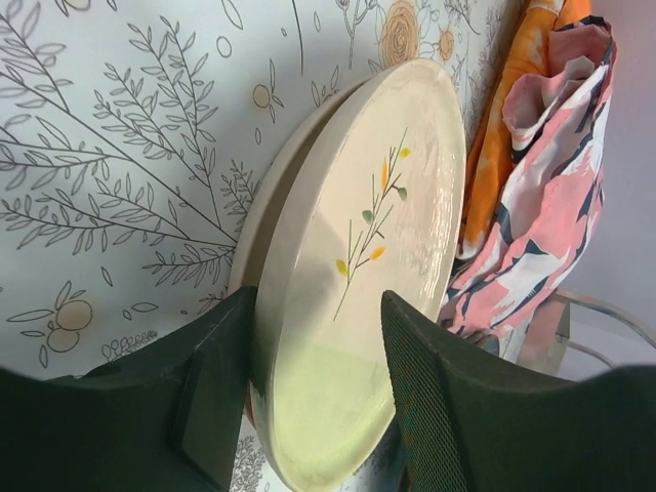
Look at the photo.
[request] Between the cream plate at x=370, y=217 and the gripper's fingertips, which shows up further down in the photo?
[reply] In the photo, the gripper's fingertips appear further down.
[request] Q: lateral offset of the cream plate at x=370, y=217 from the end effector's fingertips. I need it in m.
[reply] For the cream plate at x=370, y=217: 0.026 m right.
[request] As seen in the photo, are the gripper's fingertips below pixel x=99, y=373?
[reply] No.
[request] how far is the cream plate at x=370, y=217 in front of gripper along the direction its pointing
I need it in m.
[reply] Around 0.060 m forward.
